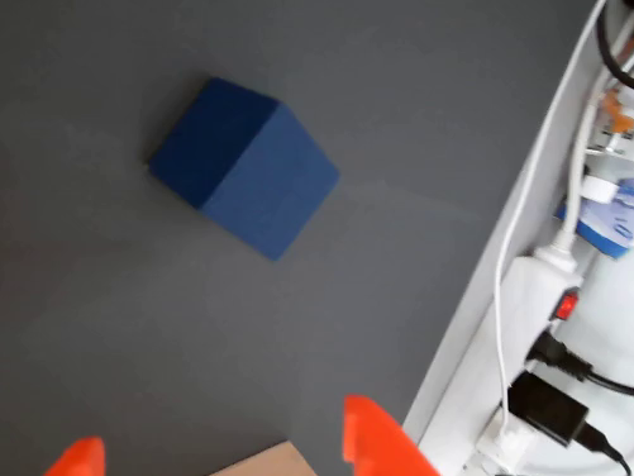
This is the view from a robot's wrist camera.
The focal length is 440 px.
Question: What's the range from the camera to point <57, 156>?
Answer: ~5.7 in.

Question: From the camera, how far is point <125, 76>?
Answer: ~5.8 in.

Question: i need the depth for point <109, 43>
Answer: ~5.5 in.

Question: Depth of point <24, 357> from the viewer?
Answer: ~6.5 in.

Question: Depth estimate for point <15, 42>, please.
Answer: ~4.9 in.

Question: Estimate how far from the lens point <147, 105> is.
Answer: ~6.1 in.

